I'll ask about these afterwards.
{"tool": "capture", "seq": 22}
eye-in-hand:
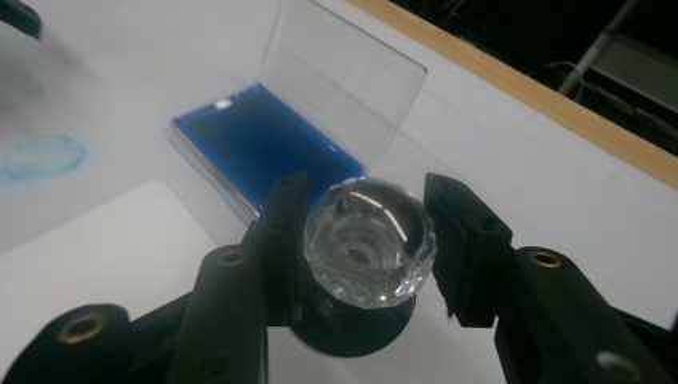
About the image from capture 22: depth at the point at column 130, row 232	22 cm
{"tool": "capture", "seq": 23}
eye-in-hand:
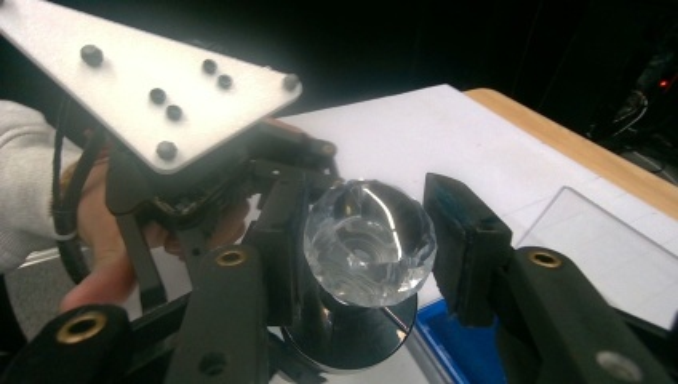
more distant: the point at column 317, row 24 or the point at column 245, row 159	the point at column 317, row 24
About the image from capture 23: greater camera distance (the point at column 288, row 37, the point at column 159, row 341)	the point at column 288, row 37
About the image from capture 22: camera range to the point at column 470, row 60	46 cm
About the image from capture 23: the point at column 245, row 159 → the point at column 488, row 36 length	144 cm
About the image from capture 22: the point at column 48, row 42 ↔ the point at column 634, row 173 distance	58 cm
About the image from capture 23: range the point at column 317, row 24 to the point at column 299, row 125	69 cm
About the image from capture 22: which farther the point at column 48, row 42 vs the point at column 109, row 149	the point at column 48, row 42
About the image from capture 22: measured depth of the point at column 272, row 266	8 cm
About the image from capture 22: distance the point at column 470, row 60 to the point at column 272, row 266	46 cm
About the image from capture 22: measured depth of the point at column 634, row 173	33 cm
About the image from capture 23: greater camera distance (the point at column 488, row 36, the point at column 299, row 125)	the point at column 488, row 36
